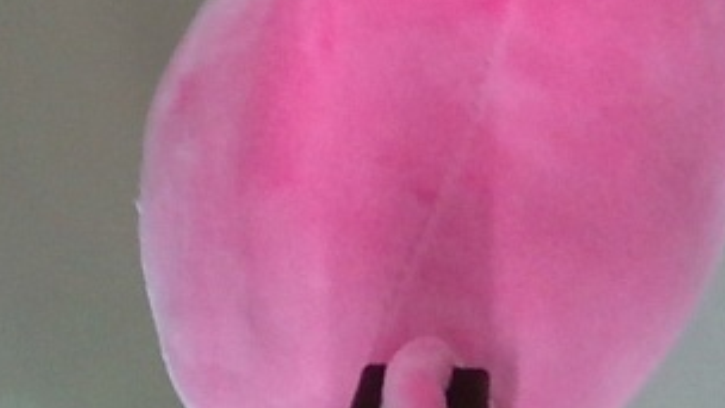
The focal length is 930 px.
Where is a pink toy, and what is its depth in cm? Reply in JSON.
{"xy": [444, 125], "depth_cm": 17.2}
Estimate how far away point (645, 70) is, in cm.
18.5
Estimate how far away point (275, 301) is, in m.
0.174
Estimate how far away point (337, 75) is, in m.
0.175
